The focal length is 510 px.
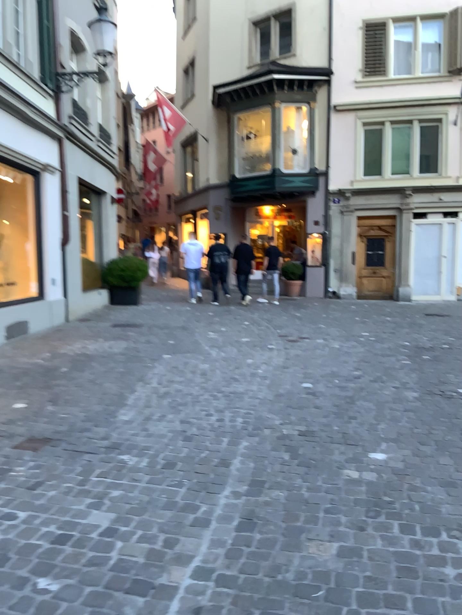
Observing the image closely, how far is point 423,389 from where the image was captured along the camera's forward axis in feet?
14.6

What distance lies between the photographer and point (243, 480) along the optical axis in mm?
2771

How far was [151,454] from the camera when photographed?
311cm

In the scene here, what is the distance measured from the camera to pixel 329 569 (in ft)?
6.56

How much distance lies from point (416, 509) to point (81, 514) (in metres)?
1.57

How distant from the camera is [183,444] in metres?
3.27

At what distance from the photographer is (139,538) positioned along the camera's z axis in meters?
2.22

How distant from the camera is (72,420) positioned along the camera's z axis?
3656 millimetres

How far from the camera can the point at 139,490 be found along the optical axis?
8.70 ft

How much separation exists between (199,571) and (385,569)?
720 mm

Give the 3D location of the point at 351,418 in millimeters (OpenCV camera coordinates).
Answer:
(884, 856, 3740)

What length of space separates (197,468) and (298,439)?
0.76 m

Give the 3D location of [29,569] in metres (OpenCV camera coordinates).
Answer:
(-0.78, 1.05, 2.00)

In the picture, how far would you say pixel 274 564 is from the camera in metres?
2.05

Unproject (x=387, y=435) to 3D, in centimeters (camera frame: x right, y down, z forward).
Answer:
(104, 89, 338)
